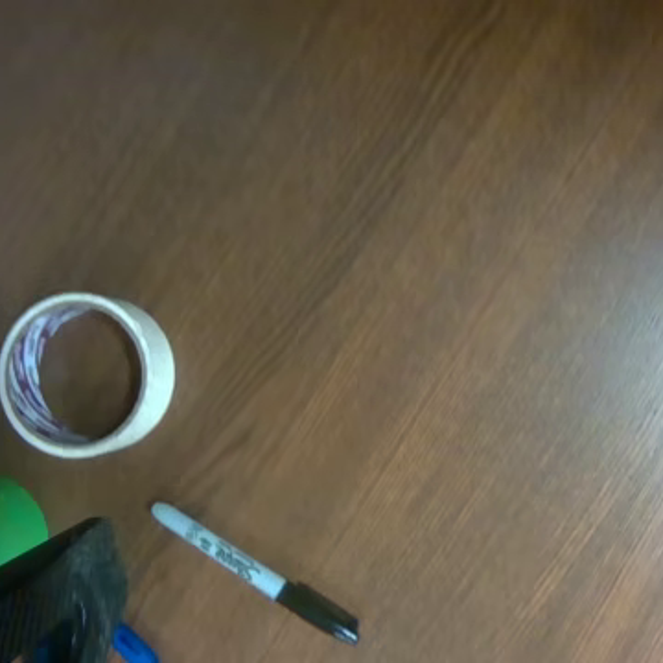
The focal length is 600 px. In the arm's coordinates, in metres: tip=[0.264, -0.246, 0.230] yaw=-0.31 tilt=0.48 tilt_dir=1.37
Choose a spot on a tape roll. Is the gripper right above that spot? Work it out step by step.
Tape roll: pixel (50, 435)
Going straight down, the gripper lands at: (438, 413)
Error right in the picture ≈ -0.216 m
Error up in the picture ≈ -0.014 m
Picture right, in the arm's axes = (cos(yaw), sin(yaw)) = (cos(-0.31), sin(-0.31)) = (0.952, -0.305)
Picture up, in the arm's axes = (-sin(yaw), cos(yaw)) = (0.305, 0.952)
Move = error right × picture right + error up × picture up = -0.216 × (0.952, -0.305) + (-0.014) × (0.305, 0.952) = (-0.210, 0.053) m
Goal = tip + move = (0.264, -0.246) + (-0.210, 0.053) = (0.054, -0.193) m
Distance to move = √((-0.210)² + 0.053²) = 0.217 m
Lined up (within 0.02 m)? 0.217 ≥ 0.02, so no
